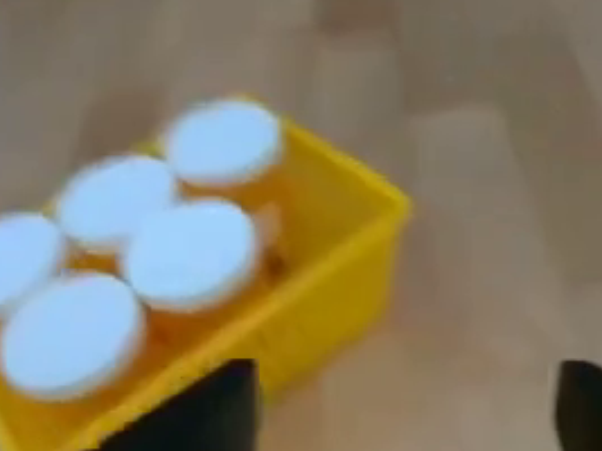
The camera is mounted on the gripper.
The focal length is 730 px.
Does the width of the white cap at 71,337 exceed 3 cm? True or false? True
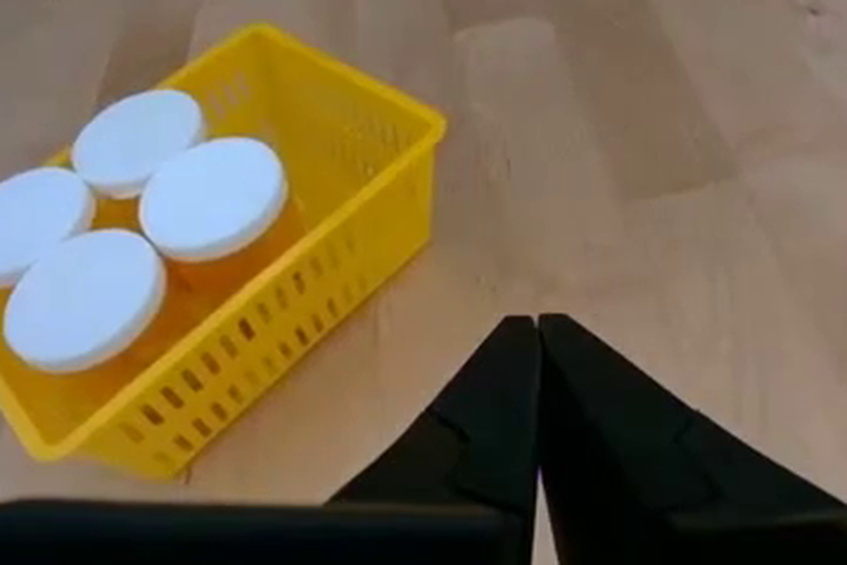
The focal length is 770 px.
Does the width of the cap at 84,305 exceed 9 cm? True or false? False
